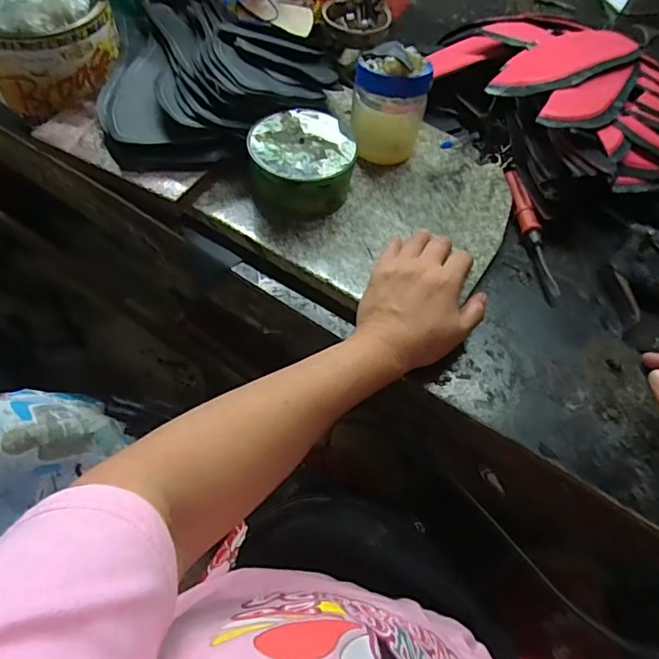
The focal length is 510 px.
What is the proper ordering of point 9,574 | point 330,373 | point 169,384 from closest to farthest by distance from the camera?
point 9,574 < point 330,373 < point 169,384

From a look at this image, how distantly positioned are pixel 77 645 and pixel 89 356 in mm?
1192

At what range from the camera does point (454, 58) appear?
605 mm

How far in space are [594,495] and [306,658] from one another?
0.920ft

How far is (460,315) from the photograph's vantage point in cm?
42.0

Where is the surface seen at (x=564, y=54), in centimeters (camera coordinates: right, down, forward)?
(26.1, -30.6, 56.4)

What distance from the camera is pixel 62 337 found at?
49.05 inches

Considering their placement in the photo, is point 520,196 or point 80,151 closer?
point 80,151

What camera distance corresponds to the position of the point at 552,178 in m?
0.518

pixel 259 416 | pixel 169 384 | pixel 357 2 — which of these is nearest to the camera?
pixel 259 416

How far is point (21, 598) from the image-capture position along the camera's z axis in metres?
0.169

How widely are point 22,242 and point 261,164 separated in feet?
3.494

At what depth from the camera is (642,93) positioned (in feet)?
1.845

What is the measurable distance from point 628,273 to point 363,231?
0.256 metres

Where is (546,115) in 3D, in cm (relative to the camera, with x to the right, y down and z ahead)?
(21.9, -21.6, 51.2)

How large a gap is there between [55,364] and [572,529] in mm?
1126

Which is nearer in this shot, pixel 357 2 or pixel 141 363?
pixel 357 2

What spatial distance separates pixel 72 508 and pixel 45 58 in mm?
479

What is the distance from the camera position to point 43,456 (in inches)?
18.49

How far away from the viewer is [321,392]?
353mm

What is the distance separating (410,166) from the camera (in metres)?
0.558

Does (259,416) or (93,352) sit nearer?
(259,416)

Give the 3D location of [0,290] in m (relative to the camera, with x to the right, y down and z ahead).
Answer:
(-0.828, -0.098, 1.277)
